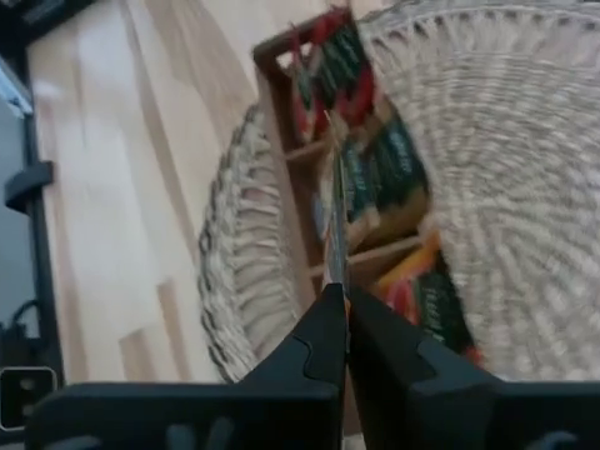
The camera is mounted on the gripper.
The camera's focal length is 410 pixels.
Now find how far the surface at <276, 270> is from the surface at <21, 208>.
~28.8 centimetres
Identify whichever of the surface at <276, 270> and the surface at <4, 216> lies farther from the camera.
the surface at <4, 216>
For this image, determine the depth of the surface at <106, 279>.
~33.8 centimetres
